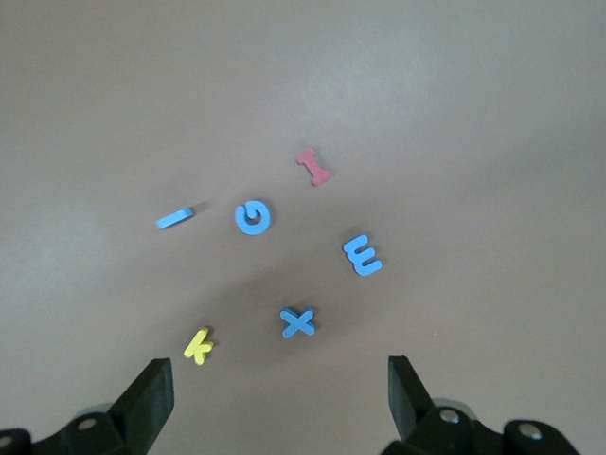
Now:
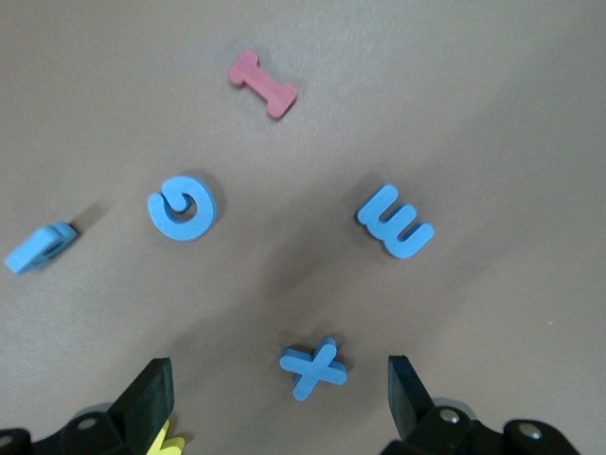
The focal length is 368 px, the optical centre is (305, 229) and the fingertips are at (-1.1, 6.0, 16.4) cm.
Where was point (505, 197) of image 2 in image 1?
[425, 257]
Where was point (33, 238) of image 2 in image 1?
[175, 213]
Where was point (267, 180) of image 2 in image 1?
[301, 214]
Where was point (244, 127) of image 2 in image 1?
[297, 184]
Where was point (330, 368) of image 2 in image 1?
[306, 324]
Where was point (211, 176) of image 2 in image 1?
[272, 205]
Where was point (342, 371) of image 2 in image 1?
[312, 328]
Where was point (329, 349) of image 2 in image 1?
[309, 314]
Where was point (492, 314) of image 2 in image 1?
[404, 318]
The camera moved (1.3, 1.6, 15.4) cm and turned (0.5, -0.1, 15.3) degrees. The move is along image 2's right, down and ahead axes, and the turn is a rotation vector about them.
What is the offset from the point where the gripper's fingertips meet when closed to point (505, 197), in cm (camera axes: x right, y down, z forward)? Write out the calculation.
Match in image 1: (425, 257)
Lens distortion: small
Corrected for the turn = (425, 257) rotated by (-0.5, 0.1, -15.3) degrees = (429, 227)
Disparity in x = 429 − 505 = -76 px
Pixels from centre = 429 − 305 = 124 px
Depth = (focal length × move right − pixels from centre × move ahead) ÷ disparity = (368 × 1.3 − 124 × 15.4) ÷ (-76) = (478.4 − 1909.6) ÷ (-76) = -1431.2 ÷ (-76) = 18.8 cm
Right of the camera = (x − centre x) × depth ÷ focal length = (505 − 305) × 18.8 ÷ 368 = 10.2 cm
Down from the camera = (y − centre y) × depth ÷ focal length = (197 − 229) × 18.8 ÷ 368 = -1.6 cm
From the fingertips = (right, down, depth) − fingertips = (10.2, -1.6, 18.8) − (-1.1, 6.0, 16.4) = (11.3, -7.6, 2.4) cm
Between the fingers? no
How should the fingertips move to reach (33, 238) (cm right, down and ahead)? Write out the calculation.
Match in image 1: (175, 213)
Lens distortion: small
Corrected for the turn = (175, 213) rotated by (-0.5, 0.1, -15.3) degrees = (177, 251)
Disparity in x = 177 − 33 = 144 px
Pixels from centre = 177 − 305 = -128 px
Depth = (focal length × move right − pixels from centre × move ahead) ÷ disparity = (368 × 1.3 − (-128) × 15.4) ÷ 144 = (478.4 − (-1971.2)) ÷ 144 = 2449.6 ÷ 144 = 17.0 cm
Right of the camera = (x − centre x) × depth ÷ focal length = (33 − 305) × 17.0 ÷ 368 = -12.6 cm
Down from the camera = (y − centre y) × depth ÷ focal length = (238 − 229) × 17.0 ÷ 368 = 0.4 cm
From the fingertips = (right, down, depth) − fingertips = (-12.6, 0.4, 17.0) − (-1.1, 6.0, 16.4) = (-11.5, -5.6, 0.6) cm
Between the fingers? no
